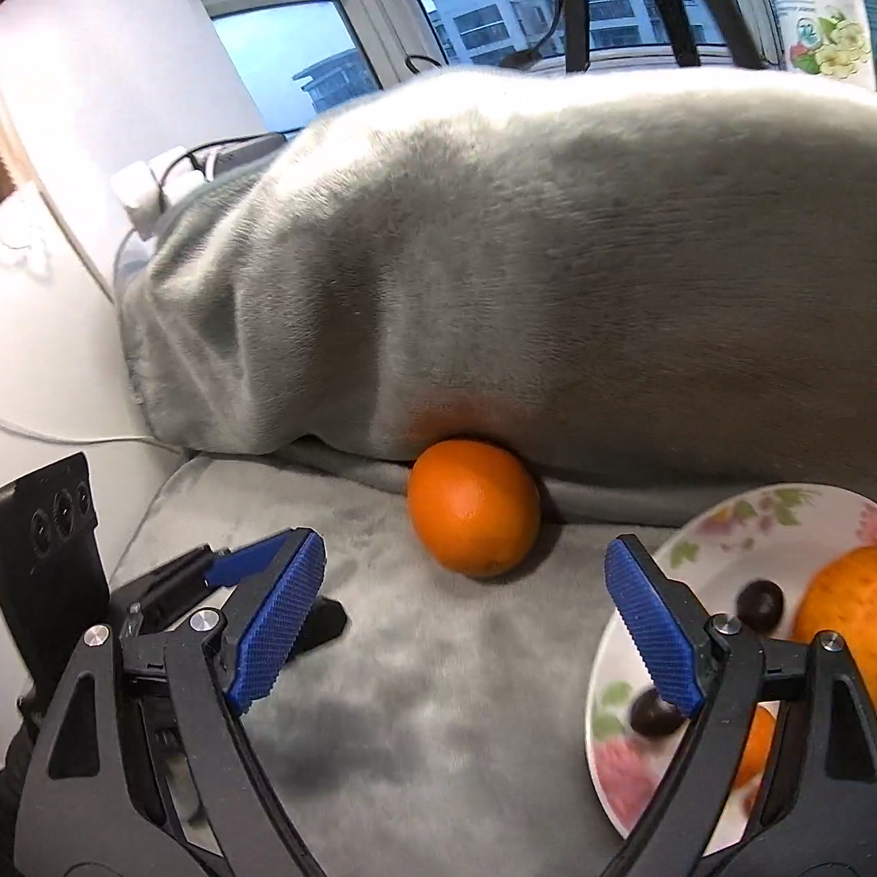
> teleop here, will the large orange near (x=474, y=500) fit between the pads at 3 centimetres open? Yes or no?
no
> what depth is the floral plate near (x=781, y=531) at
Report lengths in cm. Roughly is fine. Say it as you would aloud.
fourteen centimetres
> What's the camera depth reading for the large orange near (x=474, y=500) in cm? Roughly is fine. Say it as you would aloud.
eighteen centimetres
